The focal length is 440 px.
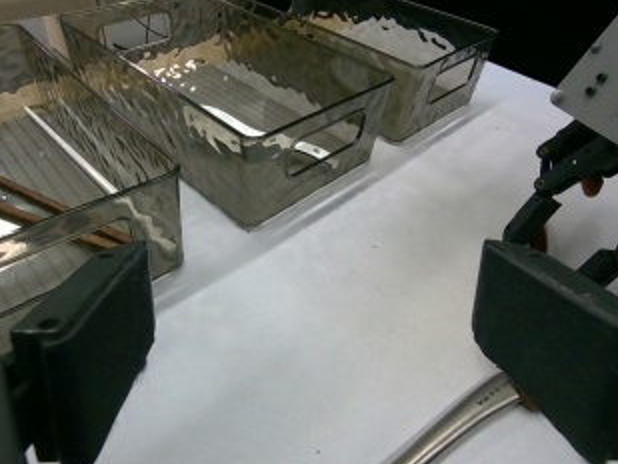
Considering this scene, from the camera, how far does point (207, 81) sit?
467mm

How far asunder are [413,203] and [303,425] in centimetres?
20.3

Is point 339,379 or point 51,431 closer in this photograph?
point 51,431

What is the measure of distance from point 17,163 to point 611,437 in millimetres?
391

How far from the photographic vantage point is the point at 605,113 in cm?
23.0

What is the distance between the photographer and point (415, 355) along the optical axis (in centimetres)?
25.3

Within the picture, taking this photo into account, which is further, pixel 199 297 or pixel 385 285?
pixel 385 285

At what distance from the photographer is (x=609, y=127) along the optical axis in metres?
0.230

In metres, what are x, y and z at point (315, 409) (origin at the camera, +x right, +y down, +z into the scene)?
(0.003, 0.091, 0.222)

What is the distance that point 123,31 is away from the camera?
0.417 m

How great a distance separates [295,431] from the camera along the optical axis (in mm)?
212

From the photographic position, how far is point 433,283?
29.6 cm

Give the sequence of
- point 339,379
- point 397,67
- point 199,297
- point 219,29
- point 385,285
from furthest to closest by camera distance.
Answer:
point 219,29
point 397,67
point 385,285
point 199,297
point 339,379

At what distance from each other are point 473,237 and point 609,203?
14.7 cm

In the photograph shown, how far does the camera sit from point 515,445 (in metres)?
0.223

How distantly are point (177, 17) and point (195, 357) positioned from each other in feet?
1.232

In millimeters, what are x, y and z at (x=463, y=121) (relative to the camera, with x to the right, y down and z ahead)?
(160, -116, 466)

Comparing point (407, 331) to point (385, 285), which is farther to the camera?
point (385, 285)

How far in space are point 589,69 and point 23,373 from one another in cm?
27.3

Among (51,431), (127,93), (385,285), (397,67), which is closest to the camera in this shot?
(51,431)

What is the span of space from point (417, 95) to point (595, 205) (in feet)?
0.582

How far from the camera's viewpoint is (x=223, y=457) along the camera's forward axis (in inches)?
7.83

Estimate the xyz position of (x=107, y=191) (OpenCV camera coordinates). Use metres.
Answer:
(-0.150, -0.030, 0.312)
